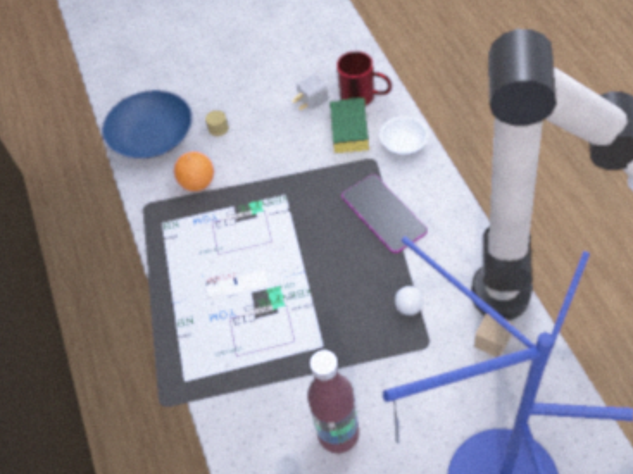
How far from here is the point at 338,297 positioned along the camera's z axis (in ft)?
4.194

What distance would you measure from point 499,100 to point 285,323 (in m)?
0.551

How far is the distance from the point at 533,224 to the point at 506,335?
1298 mm

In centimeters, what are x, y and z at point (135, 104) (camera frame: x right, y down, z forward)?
(-33.0, -24.3, 152.9)

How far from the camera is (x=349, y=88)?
1462 millimetres

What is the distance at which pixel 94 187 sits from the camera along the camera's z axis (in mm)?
2642

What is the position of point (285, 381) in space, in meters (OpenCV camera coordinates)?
(-0.045, 0.213, 1.208)

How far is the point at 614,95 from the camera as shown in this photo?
1.041 metres

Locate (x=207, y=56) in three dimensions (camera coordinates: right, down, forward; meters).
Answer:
(-0.210, -0.352, 1.614)

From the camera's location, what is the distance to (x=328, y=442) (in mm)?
1105

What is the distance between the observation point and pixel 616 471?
42.58 inches

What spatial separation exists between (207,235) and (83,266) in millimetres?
1217

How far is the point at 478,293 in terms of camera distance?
47.95 inches

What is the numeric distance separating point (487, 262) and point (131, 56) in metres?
0.870

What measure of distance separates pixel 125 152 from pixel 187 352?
41.5cm

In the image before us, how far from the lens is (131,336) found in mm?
2321

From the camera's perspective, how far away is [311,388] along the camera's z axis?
3.359 ft
